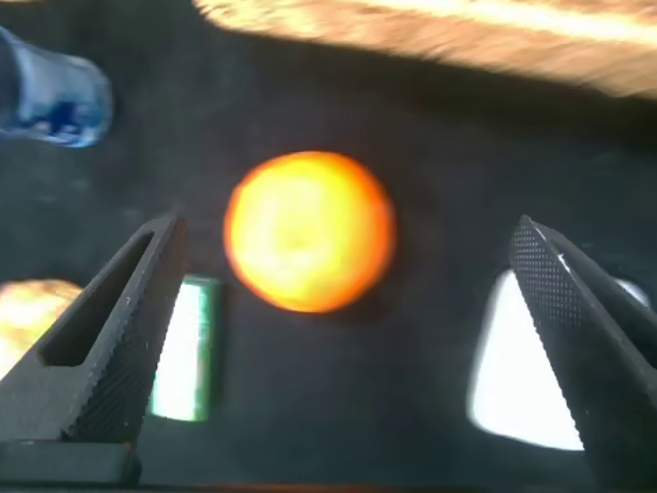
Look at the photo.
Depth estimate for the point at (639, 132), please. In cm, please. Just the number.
20.8

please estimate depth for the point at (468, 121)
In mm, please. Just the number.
217

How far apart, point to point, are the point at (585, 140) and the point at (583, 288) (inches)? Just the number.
5.7

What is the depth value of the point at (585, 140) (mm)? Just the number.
211

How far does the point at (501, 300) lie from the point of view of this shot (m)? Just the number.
0.222

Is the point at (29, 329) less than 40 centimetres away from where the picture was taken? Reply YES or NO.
YES

